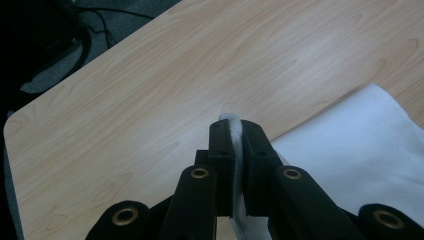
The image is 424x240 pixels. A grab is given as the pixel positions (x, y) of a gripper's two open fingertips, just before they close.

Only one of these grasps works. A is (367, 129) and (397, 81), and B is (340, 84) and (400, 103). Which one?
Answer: A

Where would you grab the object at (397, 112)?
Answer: [[368, 114], [389, 92]]

